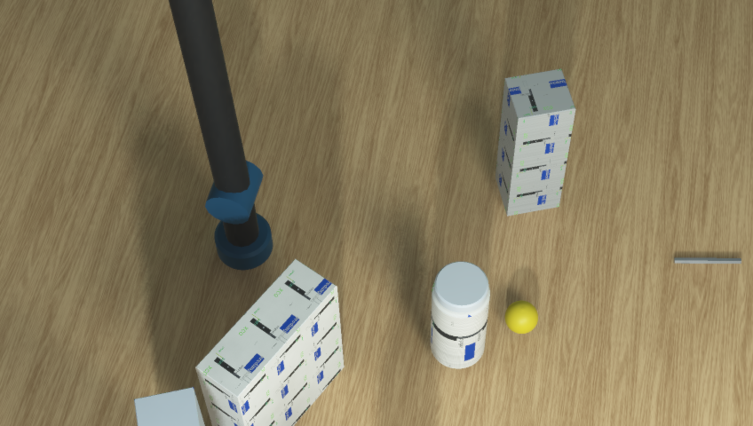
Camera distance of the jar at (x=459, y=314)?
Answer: It's roughly 1.49 m from the lens.
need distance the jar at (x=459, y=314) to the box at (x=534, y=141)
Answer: approx 0.24 m
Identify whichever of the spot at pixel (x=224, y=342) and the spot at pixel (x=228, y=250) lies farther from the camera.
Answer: The spot at pixel (x=228, y=250) is the more distant one.
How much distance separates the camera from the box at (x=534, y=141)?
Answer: I'd estimate 1.59 m.
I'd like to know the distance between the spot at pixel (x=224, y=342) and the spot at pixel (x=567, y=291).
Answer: Around 0.47 m, point to point.
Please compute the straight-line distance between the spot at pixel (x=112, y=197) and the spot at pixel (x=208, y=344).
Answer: They're about 0.26 m apart.
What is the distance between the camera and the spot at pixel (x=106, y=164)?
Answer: That's 1.78 m.
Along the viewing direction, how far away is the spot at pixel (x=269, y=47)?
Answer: Estimated at 1.88 m.
